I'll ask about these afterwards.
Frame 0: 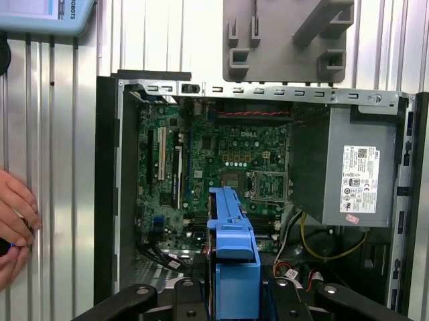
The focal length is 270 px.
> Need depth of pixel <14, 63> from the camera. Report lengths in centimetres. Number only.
45
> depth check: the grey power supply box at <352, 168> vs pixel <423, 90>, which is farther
pixel <423, 90>
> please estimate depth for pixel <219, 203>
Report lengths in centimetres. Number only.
20
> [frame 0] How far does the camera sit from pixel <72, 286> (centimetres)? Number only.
47
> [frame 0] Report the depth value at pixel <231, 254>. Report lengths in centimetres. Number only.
13
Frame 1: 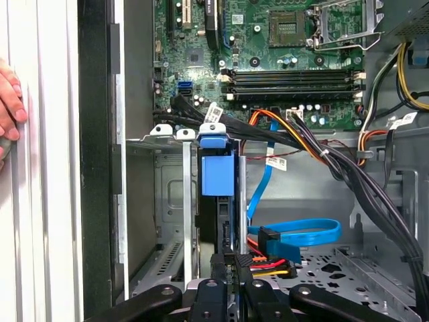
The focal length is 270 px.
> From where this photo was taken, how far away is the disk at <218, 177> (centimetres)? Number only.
18
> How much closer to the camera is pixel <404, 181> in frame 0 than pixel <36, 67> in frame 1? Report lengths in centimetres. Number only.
5
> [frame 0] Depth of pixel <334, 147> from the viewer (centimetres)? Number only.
30
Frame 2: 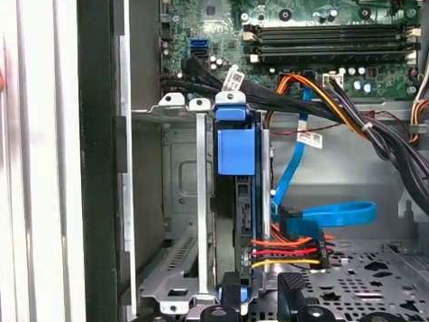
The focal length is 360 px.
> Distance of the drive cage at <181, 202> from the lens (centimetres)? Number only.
37
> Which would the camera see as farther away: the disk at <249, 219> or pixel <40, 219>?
pixel <40, 219>
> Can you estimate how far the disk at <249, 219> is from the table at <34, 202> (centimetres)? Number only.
28
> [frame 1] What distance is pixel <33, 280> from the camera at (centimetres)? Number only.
35
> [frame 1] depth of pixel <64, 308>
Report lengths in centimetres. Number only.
35
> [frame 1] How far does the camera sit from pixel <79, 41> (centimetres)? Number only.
16
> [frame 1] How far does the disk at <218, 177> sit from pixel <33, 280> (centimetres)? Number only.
33
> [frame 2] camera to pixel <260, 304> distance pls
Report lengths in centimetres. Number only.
22
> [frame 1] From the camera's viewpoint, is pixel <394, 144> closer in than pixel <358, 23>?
Yep.
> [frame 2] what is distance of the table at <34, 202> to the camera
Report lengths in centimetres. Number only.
40
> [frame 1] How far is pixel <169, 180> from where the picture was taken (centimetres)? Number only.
33
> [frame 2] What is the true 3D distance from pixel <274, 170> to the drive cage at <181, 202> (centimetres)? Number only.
10
